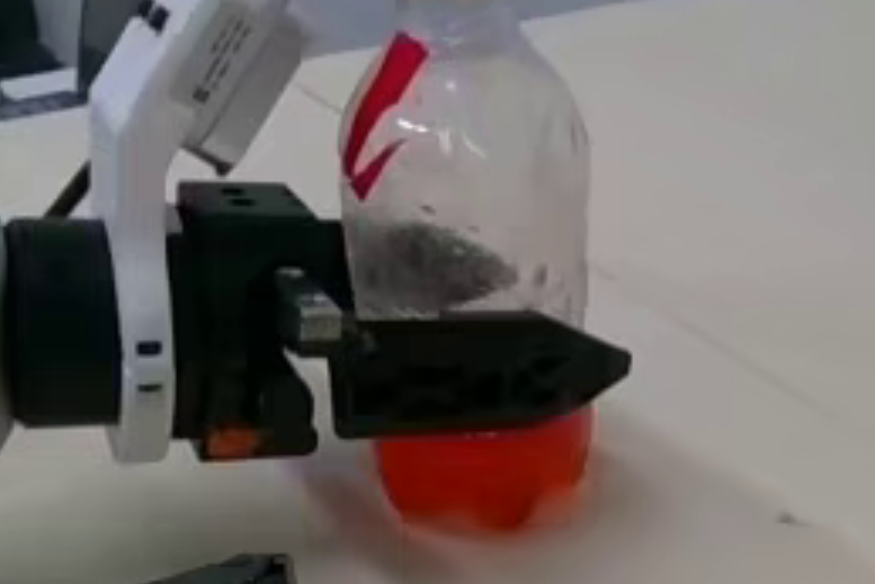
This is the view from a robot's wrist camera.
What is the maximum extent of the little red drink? 5.6 cm.
